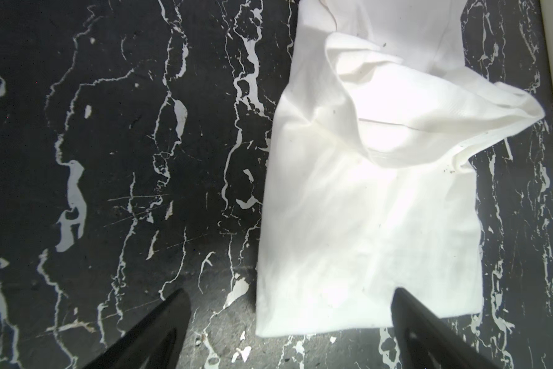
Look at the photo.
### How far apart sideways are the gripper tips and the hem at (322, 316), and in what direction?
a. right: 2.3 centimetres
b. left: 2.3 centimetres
a

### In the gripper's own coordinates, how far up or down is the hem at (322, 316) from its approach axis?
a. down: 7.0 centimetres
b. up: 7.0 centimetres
a

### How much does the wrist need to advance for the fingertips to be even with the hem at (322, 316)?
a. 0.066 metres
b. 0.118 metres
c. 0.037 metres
c

